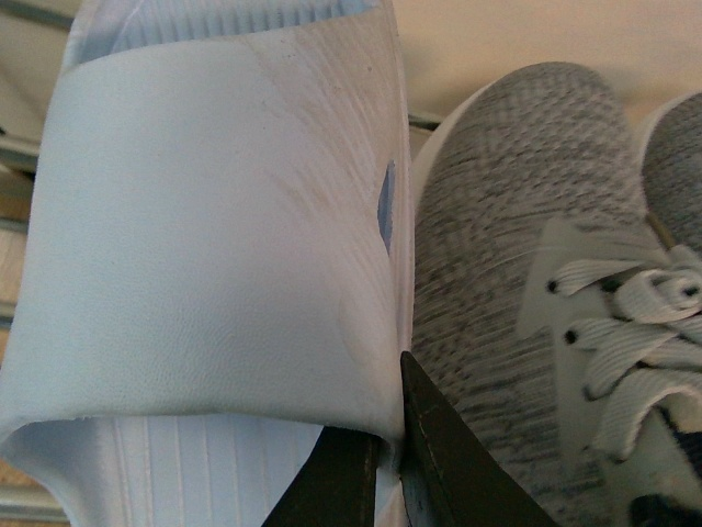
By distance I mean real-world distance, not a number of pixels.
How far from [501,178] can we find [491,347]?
5.6 cm

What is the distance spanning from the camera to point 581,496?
96 millimetres

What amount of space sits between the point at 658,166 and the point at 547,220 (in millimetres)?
98

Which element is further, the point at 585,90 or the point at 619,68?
the point at 619,68

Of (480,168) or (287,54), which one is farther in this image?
(480,168)

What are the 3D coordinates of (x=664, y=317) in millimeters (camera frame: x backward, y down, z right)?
(-94, 11, 68)

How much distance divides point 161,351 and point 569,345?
0.310 ft

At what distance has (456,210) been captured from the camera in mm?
146

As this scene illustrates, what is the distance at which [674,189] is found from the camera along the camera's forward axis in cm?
17.9

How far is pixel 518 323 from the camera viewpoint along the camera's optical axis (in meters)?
0.119

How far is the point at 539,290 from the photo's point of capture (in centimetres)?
11.9

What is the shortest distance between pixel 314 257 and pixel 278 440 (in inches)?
2.49

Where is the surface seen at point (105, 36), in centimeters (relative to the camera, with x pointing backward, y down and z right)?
(-9.0, -4.8, -5.1)

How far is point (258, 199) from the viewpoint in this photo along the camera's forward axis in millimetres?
74

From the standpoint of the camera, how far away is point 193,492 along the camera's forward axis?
11.3 centimetres

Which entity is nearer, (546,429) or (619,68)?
(546,429)

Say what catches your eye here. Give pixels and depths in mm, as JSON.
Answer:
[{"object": "slipper", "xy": [221, 221], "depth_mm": 73}]

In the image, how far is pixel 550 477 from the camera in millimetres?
102
